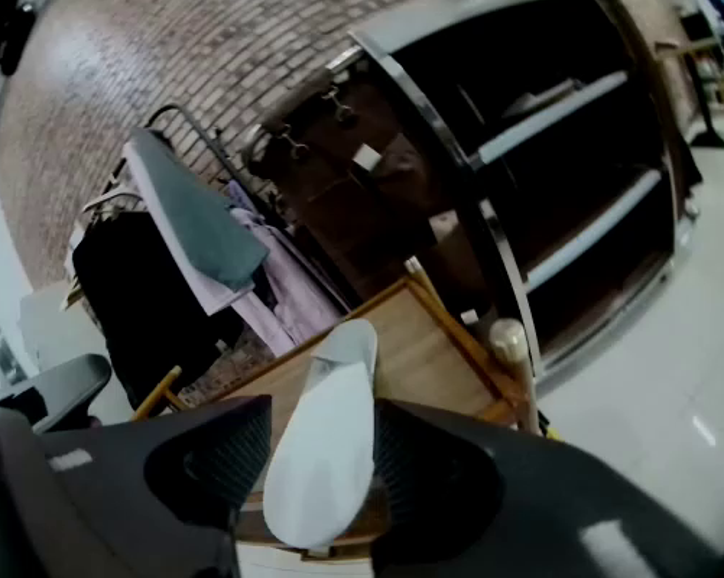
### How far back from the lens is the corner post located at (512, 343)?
5 inches

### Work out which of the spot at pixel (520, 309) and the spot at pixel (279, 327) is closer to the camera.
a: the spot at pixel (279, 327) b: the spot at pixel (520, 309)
b

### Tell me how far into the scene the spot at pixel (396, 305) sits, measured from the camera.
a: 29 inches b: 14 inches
b

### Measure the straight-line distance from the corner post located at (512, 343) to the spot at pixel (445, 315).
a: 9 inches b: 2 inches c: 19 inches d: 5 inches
d

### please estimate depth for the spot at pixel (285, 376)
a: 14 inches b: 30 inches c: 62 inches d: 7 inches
a

